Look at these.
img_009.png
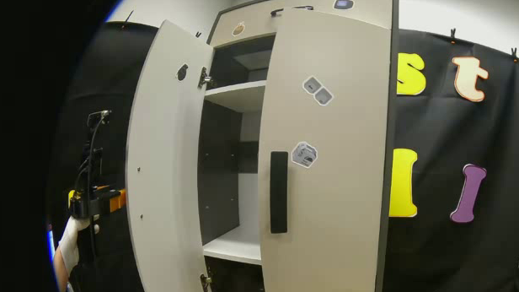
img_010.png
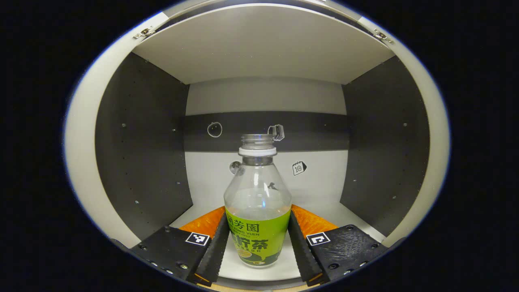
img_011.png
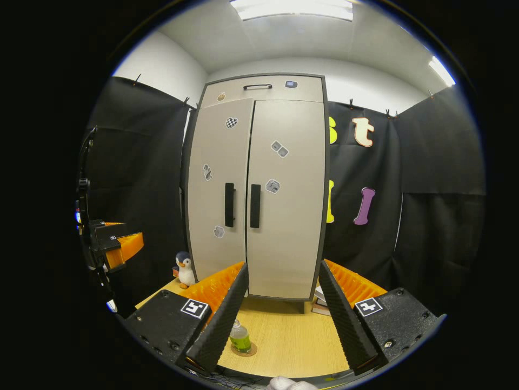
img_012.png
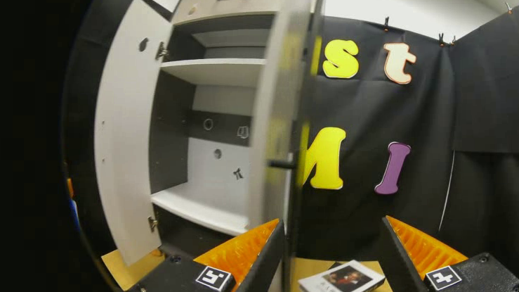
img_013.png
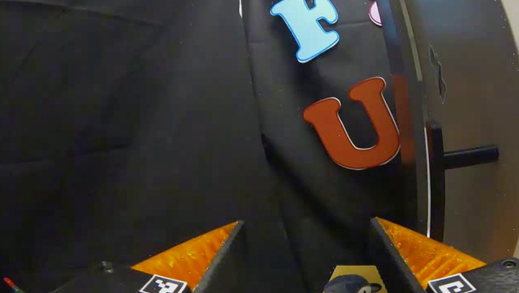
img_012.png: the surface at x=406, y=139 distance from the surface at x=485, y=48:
0.722 m
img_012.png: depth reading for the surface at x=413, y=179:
0.804 m
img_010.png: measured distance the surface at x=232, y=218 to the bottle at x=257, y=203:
0.031 m
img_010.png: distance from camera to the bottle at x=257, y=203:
0.096 m
